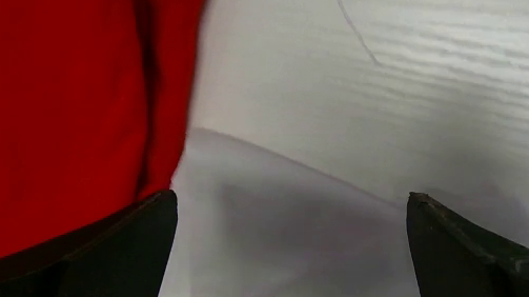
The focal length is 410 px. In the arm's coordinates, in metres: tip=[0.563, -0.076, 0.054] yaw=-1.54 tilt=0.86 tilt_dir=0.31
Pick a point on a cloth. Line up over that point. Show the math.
Cloth: at (88, 16)
Going straight down, the gripper lands at: (317, 187)
Gap right in the picture ≈ -0.092 m
Gap up in the picture ≈ 0.074 m
Picture right, in the arm's axes = (cos(yaw), sin(yaw)) = (cos(-1.54), sin(-1.54)) = (0.031, -1.000)
Picture up, in the arm's axes = (-sin(yaw), cos(yaw)) = (1.000, 0.031)
Move = gap right × picture right + gap up × picture up = -0.092 × (0.031, -1.000) + 0.074 × (1.000, 0.031) = (0.071, 0.094) m
Target = tip + move = (0.563, -0.076) + (0.071, 0.094) = (0.634, 0.018) m
Length of the move = √(0.071² + 0.094²) = 0.118 m
Lined up before the move (within 0.02 m)? 0.118 ≥ 0.02, so no
